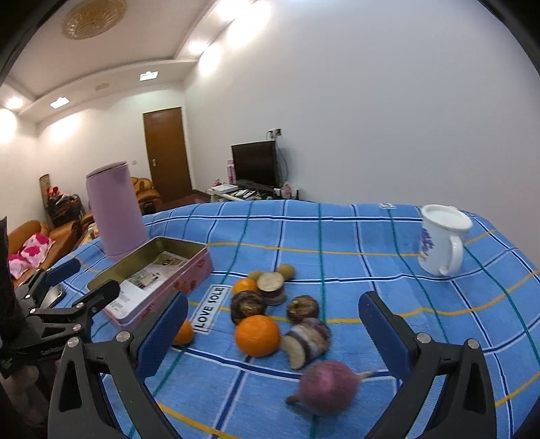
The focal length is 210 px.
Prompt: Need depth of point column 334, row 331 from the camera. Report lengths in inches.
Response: About 8.3 inches.

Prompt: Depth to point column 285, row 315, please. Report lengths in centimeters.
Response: About 24.6 centimeters.

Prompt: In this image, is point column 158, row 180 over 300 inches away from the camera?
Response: No.

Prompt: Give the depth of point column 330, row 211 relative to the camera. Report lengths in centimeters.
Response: About 41.8 centimeters.

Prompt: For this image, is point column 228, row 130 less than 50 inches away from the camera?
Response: No.

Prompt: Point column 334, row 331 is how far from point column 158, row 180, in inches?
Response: About 177.5 inches.

